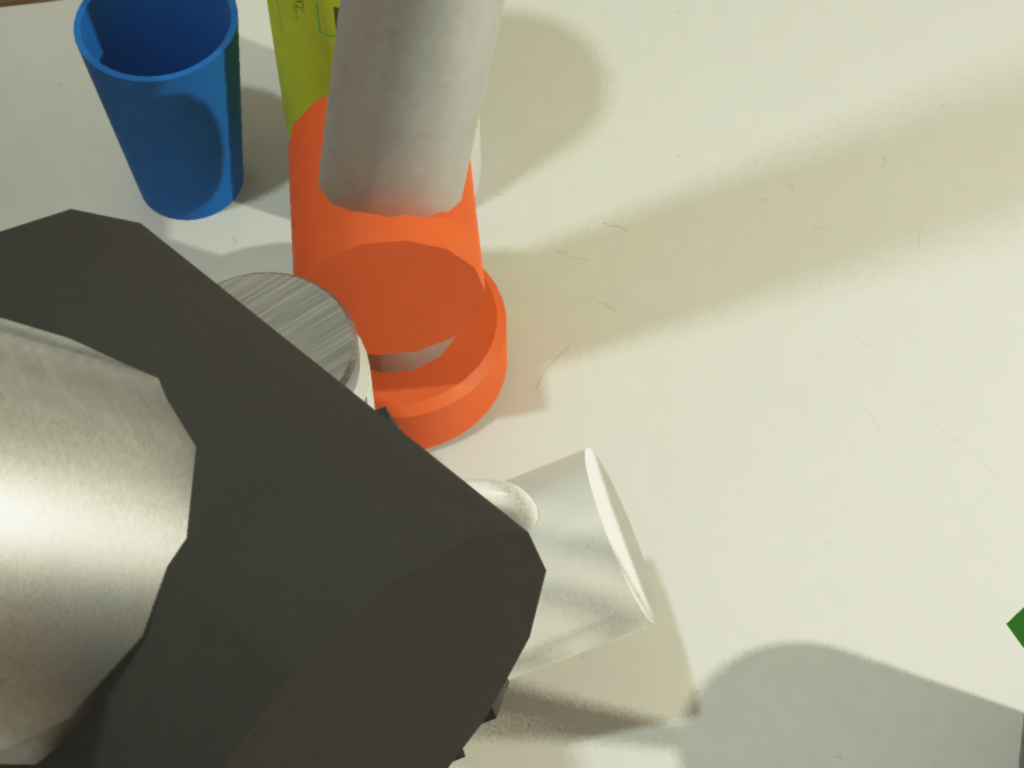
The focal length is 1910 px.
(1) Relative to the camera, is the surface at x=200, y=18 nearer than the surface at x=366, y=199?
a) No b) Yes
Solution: a) No
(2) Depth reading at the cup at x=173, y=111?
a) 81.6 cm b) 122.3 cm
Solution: a) 81.6 cm
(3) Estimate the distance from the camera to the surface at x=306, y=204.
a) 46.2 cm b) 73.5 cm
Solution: b) 73.5 cm
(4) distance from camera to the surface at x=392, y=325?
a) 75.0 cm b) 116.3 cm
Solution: a) 75.0 cm
